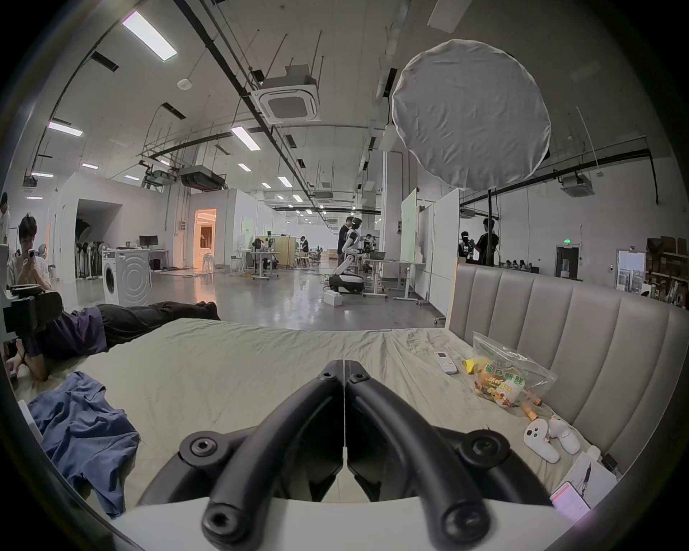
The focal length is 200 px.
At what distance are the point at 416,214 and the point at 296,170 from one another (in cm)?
546.4

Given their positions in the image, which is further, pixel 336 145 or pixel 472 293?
pixel 336 145

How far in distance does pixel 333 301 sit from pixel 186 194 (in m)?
7.193

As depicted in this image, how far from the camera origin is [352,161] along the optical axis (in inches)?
270.37

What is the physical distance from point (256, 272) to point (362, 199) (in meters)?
4.487

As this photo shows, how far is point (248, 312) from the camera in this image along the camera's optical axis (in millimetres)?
2641

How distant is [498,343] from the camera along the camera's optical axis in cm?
37.9

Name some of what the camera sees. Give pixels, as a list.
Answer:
- shirt [84, 428]

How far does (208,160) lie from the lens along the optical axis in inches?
211.37

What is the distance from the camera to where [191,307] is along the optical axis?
1043 millimetres

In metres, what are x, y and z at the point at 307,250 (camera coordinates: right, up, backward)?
(-1.311, 0.894, -7.078)

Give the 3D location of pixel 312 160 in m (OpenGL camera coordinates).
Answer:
(-1.271, 4.481, -7.022)

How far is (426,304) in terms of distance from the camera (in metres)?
3.525

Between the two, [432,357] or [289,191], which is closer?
[432,357]

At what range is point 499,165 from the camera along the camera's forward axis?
0.738 metres

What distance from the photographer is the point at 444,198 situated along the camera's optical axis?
270.1 cm

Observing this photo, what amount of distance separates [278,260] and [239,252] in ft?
4.622

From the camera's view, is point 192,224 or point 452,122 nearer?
point 452,122
